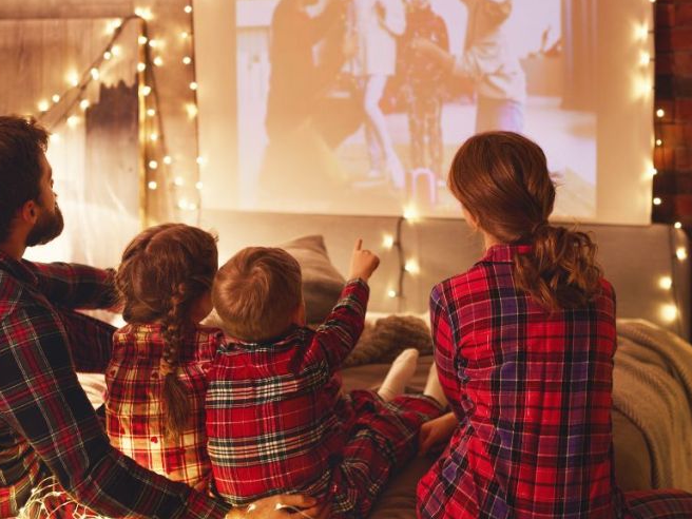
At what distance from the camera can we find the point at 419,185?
4007 mm

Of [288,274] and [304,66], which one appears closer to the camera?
[288,274]

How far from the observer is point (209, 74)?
14.0ft

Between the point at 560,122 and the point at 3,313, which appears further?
the point at 560,122

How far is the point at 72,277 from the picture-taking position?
235 cm

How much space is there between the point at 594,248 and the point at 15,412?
112 cm

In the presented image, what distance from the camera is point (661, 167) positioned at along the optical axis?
12.2 ft

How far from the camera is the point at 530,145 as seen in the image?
2.00 meters

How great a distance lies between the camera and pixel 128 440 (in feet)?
7.17

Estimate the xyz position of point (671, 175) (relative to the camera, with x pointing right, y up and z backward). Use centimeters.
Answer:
(119, 31, -373)

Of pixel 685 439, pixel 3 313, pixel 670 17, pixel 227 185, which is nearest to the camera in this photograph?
pixel 3 313

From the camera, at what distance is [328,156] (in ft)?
13.6

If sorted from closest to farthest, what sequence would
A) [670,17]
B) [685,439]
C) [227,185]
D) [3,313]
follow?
[3,313] → [685,439] → [670,17] → [227,185]

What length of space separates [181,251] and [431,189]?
1.96 m

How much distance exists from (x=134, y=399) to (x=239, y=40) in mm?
2357

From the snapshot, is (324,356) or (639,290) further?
(639,290)

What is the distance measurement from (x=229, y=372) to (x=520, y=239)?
0.64 meters

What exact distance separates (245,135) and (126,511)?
8.21 feet

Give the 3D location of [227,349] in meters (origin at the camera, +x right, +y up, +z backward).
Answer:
(-0.24, -0.18, -2.09)

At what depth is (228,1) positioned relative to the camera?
4.19 m

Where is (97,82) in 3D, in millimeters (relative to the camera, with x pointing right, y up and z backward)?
(-1032, 734, -4281)

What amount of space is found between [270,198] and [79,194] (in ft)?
2.63

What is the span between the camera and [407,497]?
2.28m
